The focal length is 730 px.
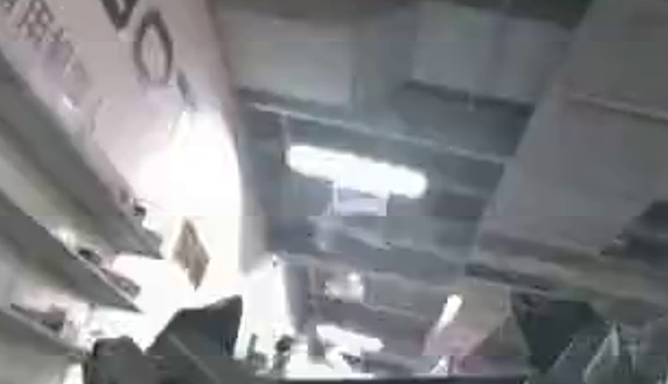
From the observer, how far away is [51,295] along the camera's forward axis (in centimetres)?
332.9

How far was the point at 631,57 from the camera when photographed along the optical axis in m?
3.604

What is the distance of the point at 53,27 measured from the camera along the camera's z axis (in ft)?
9.164

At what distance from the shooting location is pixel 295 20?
175.09 inches

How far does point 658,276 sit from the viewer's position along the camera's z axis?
659.6cm

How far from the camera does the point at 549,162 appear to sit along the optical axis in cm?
488.1

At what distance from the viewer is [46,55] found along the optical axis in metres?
2.791

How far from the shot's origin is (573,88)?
13.186ft

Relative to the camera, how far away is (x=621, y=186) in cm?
485.9
